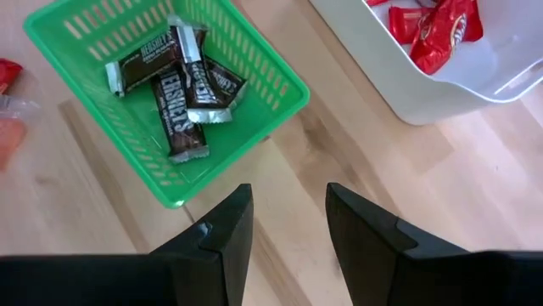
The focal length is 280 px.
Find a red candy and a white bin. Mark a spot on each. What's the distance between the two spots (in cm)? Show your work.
Red candy: at (442, 30), depth ≈ 22.5 cm
White bin: at (493, 71), depth ≈ 23.8 cm
Gap in the image plane ≈ 6.1 cm
Depth gap = 23.8 − 22.5 = 1.3 cm
Distance = √(gap in the image plane² + depth gap²) = √(6.1² + 1.3²) = 6.2 cm
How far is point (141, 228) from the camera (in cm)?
20.4
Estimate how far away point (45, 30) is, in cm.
17.5
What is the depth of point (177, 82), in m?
0.209
